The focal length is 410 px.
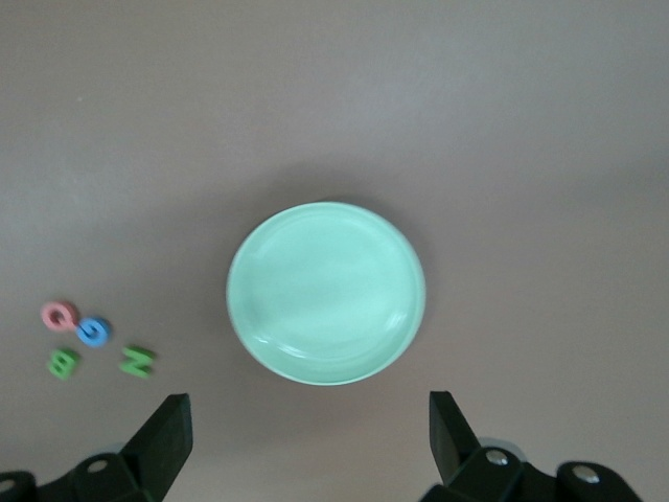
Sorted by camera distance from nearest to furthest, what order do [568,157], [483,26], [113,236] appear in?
[483,26], [568,157], [113,236]

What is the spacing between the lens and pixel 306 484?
0.501m

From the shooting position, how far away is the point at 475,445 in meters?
0.115

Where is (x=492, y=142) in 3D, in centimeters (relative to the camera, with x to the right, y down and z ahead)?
(15.3, -10.8, 39.5)

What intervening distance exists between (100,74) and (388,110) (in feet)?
0.912

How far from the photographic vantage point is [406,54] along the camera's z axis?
37.7cm

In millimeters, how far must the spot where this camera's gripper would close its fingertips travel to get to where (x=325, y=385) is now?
315

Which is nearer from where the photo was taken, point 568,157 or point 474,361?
point 568,157

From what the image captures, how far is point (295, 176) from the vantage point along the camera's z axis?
406 mm

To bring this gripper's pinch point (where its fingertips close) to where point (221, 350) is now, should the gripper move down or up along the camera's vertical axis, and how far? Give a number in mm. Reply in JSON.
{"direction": "down", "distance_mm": 51}

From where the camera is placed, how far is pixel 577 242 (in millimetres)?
419

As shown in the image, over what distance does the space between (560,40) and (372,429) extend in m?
0.452

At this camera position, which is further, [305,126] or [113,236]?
[113,236]

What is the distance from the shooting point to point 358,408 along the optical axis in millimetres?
472

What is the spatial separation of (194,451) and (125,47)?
0.452 metres

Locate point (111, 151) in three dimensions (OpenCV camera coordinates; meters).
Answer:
(-0.226, -0.102, 0.402)

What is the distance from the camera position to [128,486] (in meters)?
0.094

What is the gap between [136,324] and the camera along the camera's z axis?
0.448 metres

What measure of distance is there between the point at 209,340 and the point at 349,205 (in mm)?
220

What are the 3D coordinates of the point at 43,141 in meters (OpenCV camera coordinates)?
(-0.293, -0.111, 0.400)

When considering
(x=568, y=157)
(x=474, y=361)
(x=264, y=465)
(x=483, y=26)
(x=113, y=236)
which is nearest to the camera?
(x=483, y=26)

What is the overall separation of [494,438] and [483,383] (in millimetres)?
78

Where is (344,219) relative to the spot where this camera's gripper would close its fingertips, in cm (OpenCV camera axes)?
(1.8, -9.4, 24.6)

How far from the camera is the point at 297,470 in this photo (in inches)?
19.52

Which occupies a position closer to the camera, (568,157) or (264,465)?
(568,157)

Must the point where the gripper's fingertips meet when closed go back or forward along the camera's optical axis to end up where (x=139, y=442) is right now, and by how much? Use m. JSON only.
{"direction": "back", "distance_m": 0.048}

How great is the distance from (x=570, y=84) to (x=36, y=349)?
2.075 ft
